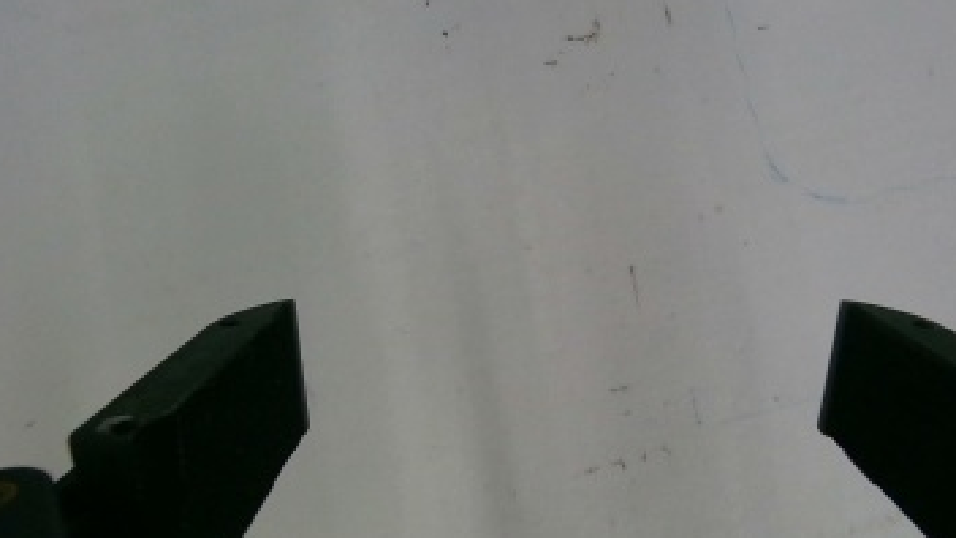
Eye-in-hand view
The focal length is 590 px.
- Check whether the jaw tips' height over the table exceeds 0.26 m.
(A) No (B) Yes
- (A) No
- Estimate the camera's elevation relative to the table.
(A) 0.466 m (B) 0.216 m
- (B) 0.216 m
